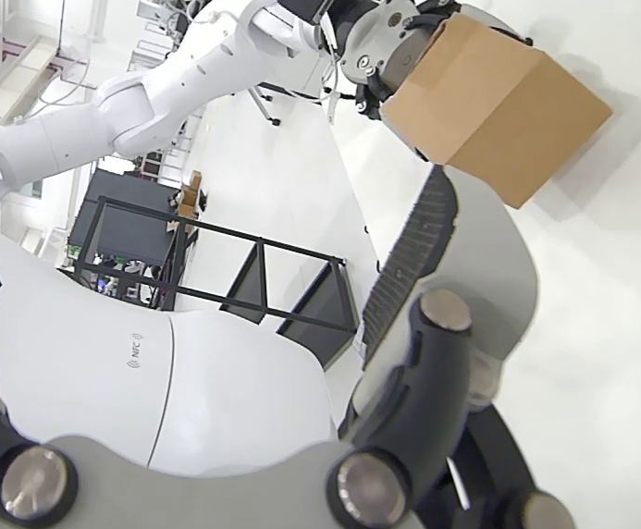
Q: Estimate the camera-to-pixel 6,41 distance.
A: Somewhere near 541 cm.
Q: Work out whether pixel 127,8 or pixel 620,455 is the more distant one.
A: Pixel 127,8 is the more distant one.
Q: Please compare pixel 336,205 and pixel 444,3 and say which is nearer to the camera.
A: Pixel 444,3, I think.
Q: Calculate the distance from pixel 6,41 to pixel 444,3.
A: Roughly 764 cm.
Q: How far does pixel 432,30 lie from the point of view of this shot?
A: About 34 cm.
